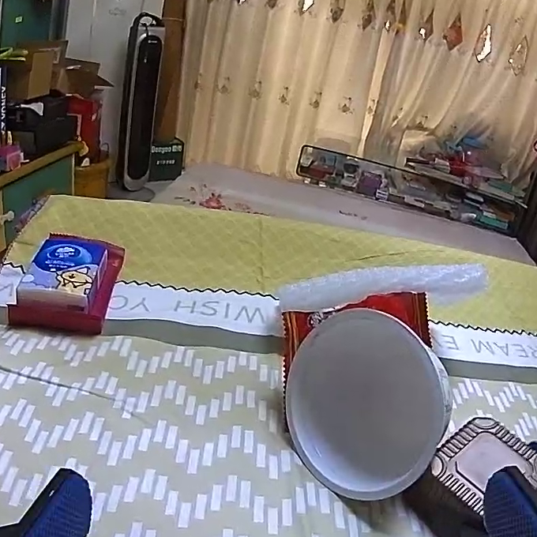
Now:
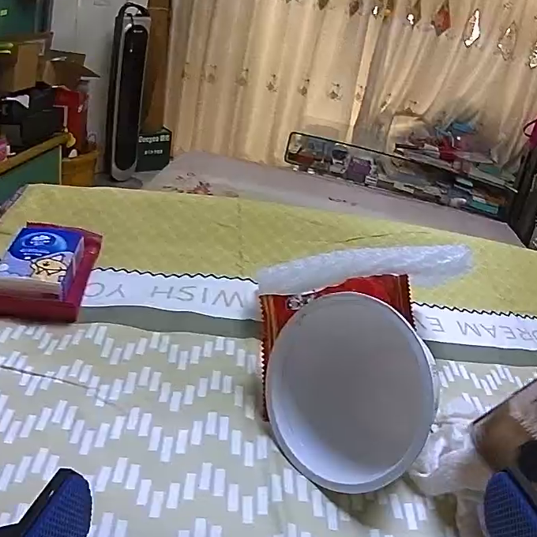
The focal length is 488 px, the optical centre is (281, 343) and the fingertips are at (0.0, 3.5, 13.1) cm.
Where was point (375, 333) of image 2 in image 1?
[391, 349]
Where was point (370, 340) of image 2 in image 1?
[386, 356]
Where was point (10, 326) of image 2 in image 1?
[35, 337]
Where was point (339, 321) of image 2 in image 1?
[357, 337]
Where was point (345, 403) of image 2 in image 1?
[363, 417]
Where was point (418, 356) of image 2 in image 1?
[430, 372]
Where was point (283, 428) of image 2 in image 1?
[304, 440]
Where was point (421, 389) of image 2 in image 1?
[434, 404]
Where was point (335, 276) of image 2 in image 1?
[355, 293]
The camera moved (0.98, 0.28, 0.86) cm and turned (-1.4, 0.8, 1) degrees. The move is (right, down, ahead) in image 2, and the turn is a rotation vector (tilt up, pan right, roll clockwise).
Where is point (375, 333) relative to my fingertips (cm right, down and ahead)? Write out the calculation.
Match in image 1: (391, 349)
Lens distortion: small
Without the rotation = (391, 349) rotated by (1.4, -0.8, -1) degrees = (384, 335)
Parallax in x = 384 − 375 = 9 px, too small to triangulate
Depth ≈ 22.2 cm
Right of the camera = (x − centre x) × depth / focal length = (375 − 281) × 22.2 / 488 = 4.3 cm
Down from the camera = (y − centre y) × depth / focal length = (333 − 343) × 22.2 / 488 = -0.5 cm
Offset = (right, down, depth) − fingertips = (4.3, -0.5, 22.2) − (0.0, 3.5, 13.1) = (4.3, -4.0, 9.1) cm
If I closed now, would that point be between the fingertips? no
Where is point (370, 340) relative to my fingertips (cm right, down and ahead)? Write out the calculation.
Match in image 1: (386, 356)
Lens distortion: small
Without the rotation = (386, 356) rotated by (1.4, -0.8, -1) degrees = (379, 342)
Parallax in x = 379 − 370 = 9 px, too small to triangulate
Depth ≈ 22.5 cm
Right of the camera = (x − centre x) × depth / focal length = (370 − 281) × 22.5 / 488 = 4.1 cm
Down from the camera = (y − centre y) × depth / focal length = (340 − 343) × 22.5 / 488 = -0.1 cm
Offset = (right, down, depth) − fingertips = (4.1, -0.1, 22.5) − (0.0, 3.5, 13.1) = (4.1, -3.6, 9.4) cm
If I closed now, would that point be between the fingertips? no
